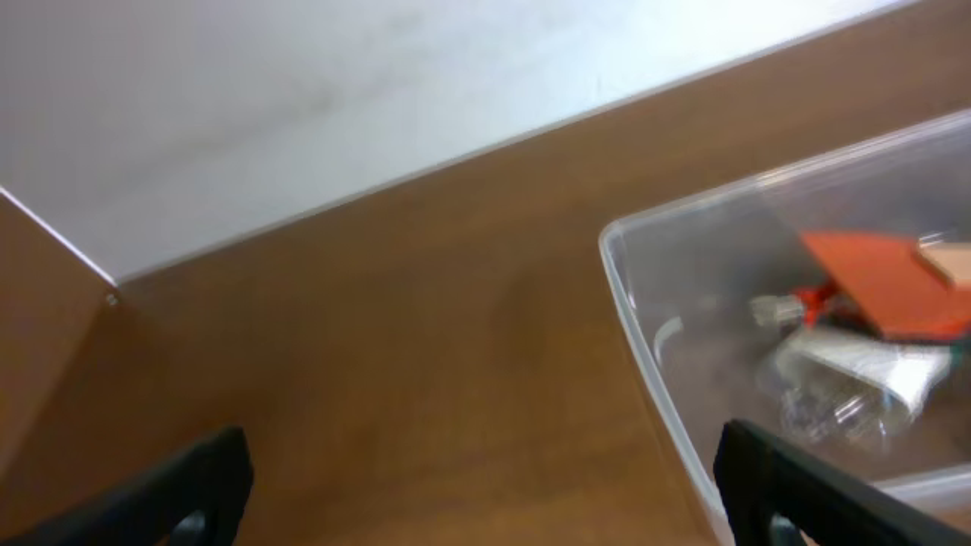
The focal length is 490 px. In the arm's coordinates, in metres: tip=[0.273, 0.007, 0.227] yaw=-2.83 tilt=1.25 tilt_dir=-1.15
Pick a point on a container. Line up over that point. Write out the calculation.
Container: pixel (706, 252)
Where the gripper would land: below the image
Error right in the image ~ 0.099 m
Error up in the image ~ 0.203 m
Image right, in the arm's axes = (cos(yaw), sin(yaw)) = (cos(-2.83), sin(-2.83)) = (-0.952, -0.307)
Image up, in the arm's axes = (-sin(yaw), cos(yaw)) = (0.307, -0.952)
Move = error right * image right + error up * image up = 0.099 * (-0.952, -0.307) + 0.203 * (0.307, -0.952) = (-0.032, -0.224) m
Target = tip + move = (0.273, 0.007) + (-0.032, -0.224) = (0.241, -0.217) m
Length of the move = sqrt((-0.032)**2 + (-0.224)**2) = 0.226 m
Already lined up (within 0.02 m)? 0.226 >= 0.02, so no
